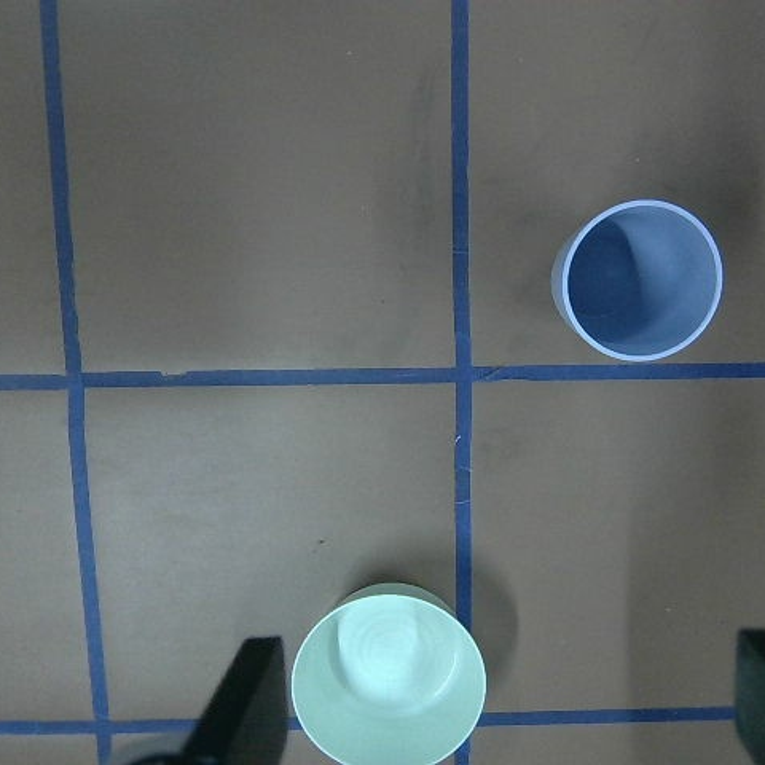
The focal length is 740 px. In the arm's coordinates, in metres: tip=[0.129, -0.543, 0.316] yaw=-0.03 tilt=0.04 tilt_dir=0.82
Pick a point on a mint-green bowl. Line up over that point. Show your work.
Mint-green bowl: at (388, 697)
Spot straight below the gripper: (459, 432)
Gap right in the picture ≈ -0.052 m
Gap up in the picture ≈ -0.180 m
Picture right, in the arm's axes = (cos(yaw), sin(yaw)) = (cos(-0.03), sin(-0.03)) = (1.000, -0.030)
Picture up, in the arm's axes = (-sin(yaw), cos(yaw)) = (0.030, 1.000)
Move = gap right · picture right + gap up · picture up = -0.052 · (1.000, -0.030) + (-0.180) · (0.030, 1.000) = (-0.057, -0.178) m
New position = tip + move = (0.129, -0.543) + (-0.057, -0.178) = (0.072, -0.721) m
Length of the move = √((-0.057)² + (-0.178)²) = 0.187 m
Lined up before moving (within 0.02 m)? 0.187 ≥ 0.02, so no
